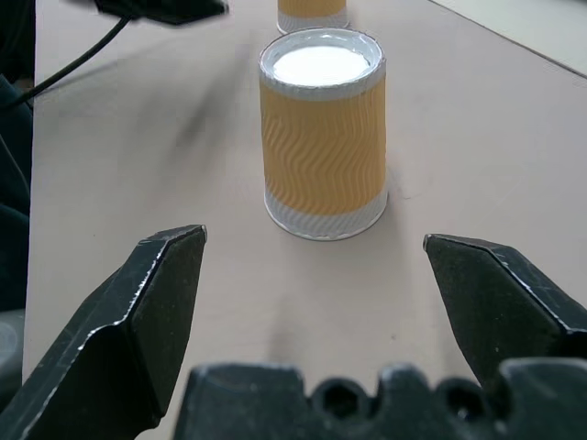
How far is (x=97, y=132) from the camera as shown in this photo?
0.284 m

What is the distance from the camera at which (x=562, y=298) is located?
0.209 feet

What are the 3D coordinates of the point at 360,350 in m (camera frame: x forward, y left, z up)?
(0.156, -0.031, -0.056)

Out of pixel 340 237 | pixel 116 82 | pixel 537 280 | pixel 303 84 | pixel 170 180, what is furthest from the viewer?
pixel 116 82

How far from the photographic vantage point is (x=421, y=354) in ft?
0.498

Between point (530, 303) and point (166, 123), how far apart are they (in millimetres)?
275

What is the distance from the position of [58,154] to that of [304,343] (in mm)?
236

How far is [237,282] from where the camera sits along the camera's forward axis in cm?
18.5

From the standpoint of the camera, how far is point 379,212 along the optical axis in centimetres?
20.3

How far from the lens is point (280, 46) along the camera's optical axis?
0.171 m

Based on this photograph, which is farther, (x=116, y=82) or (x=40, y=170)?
(x=116, y=82)

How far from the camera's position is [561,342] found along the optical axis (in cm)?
5.8

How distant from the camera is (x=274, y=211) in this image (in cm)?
20.5

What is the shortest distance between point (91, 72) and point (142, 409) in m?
0.370

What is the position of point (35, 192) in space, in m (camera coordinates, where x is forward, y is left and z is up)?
(0.243, 0.172, 0.018)

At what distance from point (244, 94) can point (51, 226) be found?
6.83 inches

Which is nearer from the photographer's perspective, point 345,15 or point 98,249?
point 98,249

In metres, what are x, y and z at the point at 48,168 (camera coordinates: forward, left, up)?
(0.261, 0.175, 0.038)

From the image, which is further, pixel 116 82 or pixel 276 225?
pixel 116 82

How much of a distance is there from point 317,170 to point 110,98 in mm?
238

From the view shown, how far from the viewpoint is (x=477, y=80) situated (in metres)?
0.287

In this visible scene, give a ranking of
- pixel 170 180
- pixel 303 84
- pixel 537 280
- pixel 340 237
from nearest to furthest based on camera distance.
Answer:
pixel 537 280, pixel 303 84, pixel 340 237, pixel 170 180

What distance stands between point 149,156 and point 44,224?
80 millimetres
